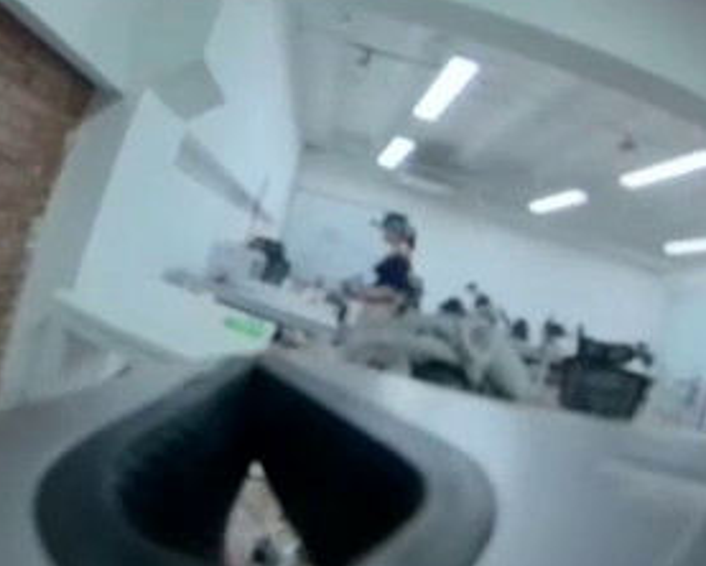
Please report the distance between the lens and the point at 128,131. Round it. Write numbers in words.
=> ninety-six centimetres
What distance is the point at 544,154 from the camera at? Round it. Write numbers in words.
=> four hundred thirty-six centimetres
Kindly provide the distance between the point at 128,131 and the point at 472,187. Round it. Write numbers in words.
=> five hundred forty-three centimetres
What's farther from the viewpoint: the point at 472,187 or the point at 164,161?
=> the point at 472,187
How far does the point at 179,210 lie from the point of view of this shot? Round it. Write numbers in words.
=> two hundred six centimetres
